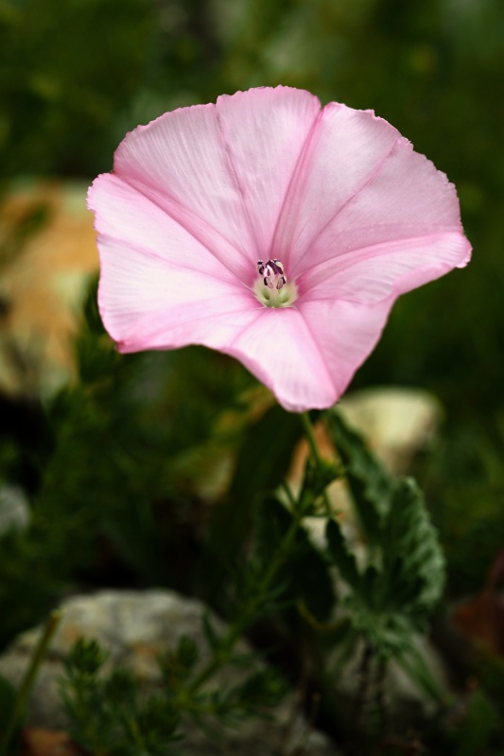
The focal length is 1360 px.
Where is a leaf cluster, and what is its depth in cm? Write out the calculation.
Position in the image: (385, 548)
Endpoints: (334, 410), (406, 652)
Size in the image = √((406 - 334)² + (652 - 410)²) = 252 px
Actual size ≈ 3.0 cm
Distance = focal length × actual size / size in the image = 1360 × 3.0 / 252 = 16.2 cm
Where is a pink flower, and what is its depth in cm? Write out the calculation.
Position in the image: (270, 237)
Endpoints: (97, 240), (460, 231)
Size in the image = √((460 - 97)² + (240 - 231)²) = 363 px
Actual size ≈ 3.9 cm
Distance = focal length × actual size / size in the image = 1360 × 3.9 / 363 = 14.6 cm
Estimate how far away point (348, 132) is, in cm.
14.8
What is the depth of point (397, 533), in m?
0.16
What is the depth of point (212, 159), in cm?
14.7
